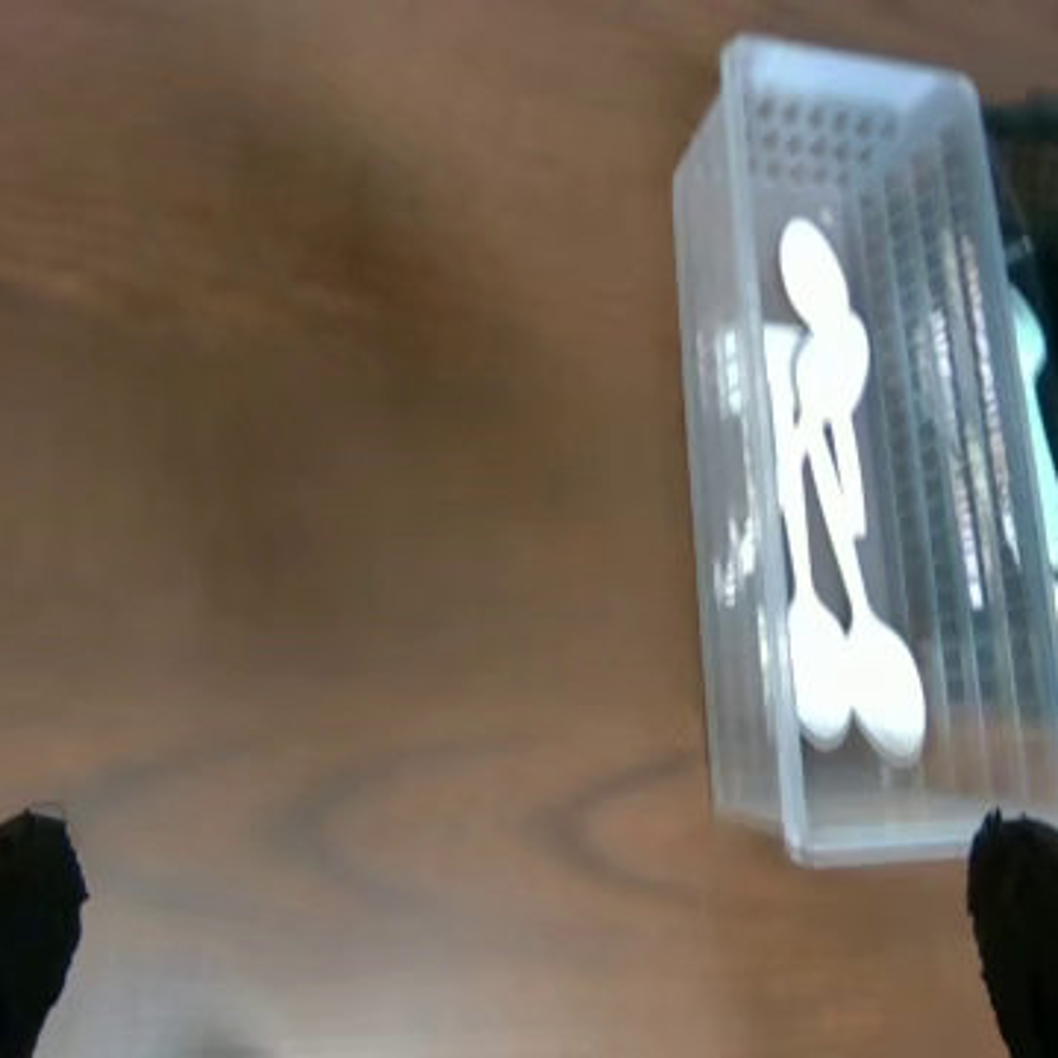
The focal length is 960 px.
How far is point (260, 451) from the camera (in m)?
0.41
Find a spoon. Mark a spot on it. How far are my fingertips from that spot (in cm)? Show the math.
Where the fingertips would meet: at (506, 868), depth ≈ 9.5 cm
Spoon: at (812, 621), depth ≈ 44.8 cm
Ahead = object depth − fingertip depth = 44.8 − 9.5 = 35.3 cm
Right of the fingertips ≈ 14.0 cm
Down from the fingertips ≈ 0.9 cm
Distance = √(ahead² + right² + down²) = √(35.3² + 14.0² + 0.9²) = 38.0 cm
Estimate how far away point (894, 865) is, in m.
0.45
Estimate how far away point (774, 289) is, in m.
0.49
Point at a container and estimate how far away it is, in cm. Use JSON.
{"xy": [839, 145], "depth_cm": 47.4}
